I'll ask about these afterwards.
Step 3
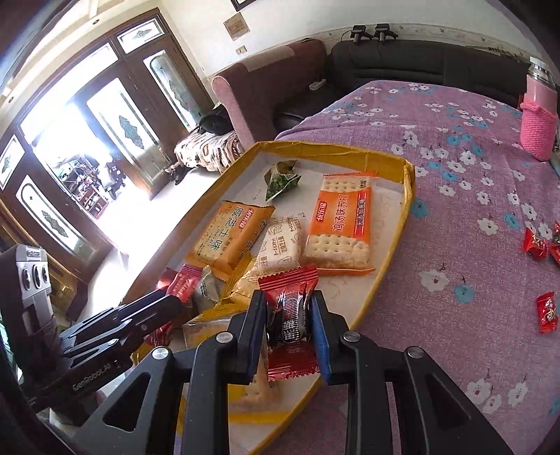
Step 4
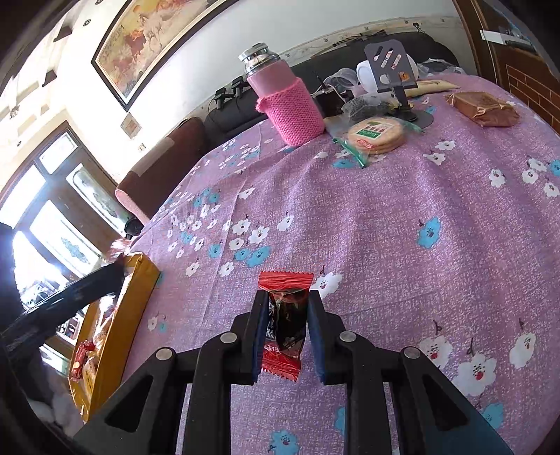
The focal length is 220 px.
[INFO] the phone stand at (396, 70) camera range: 19.0 centimeters
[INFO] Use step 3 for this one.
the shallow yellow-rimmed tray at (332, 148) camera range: 23.9 centimeters
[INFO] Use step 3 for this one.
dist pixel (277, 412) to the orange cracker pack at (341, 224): 16.9 centimeters
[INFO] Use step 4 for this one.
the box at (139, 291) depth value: 26.3 centimeters
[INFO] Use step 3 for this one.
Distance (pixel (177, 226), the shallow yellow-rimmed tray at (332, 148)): 21.4 centimeters
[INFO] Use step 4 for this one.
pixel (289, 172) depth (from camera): 27.9 centimeters
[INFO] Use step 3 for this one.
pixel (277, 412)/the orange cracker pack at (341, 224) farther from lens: the orange cracker pack at (341, 224)
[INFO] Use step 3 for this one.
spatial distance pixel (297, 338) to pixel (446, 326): 12.4 centimeters
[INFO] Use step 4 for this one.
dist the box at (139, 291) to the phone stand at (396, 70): 48.0 centimeters
